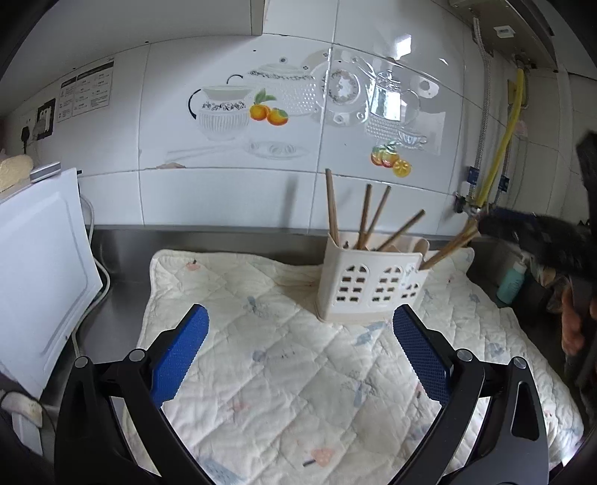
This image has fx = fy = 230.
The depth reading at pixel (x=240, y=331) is 32.9 cm.
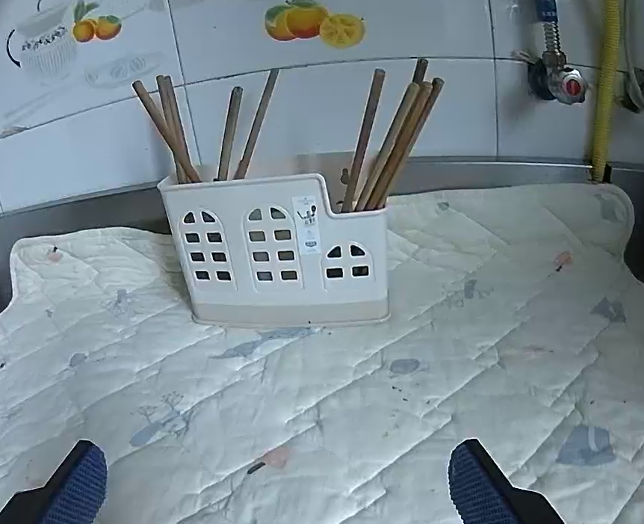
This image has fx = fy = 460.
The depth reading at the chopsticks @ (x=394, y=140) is 31.5 cm.
